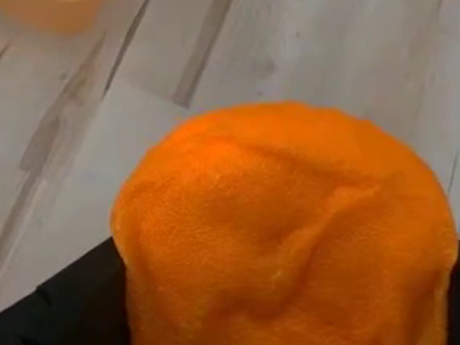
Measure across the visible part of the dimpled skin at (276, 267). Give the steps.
Actual size ≈ 5.6 cm
Opposite edges: (127, 267), (451, 267)
Size in pixels = 451 - 127 = 324 px
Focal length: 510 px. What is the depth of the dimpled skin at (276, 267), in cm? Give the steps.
Distance = focal length · actual size / size in pixels = 510 · 5.6 / 324 = 8.8 cm
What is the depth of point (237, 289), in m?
0.081
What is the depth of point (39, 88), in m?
0.259
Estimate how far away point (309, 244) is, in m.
0.081
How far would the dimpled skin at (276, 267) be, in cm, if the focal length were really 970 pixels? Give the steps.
Distance = focal length · actual size / size in pixels = 970 · 5.6 / 324 = 16.8 cm
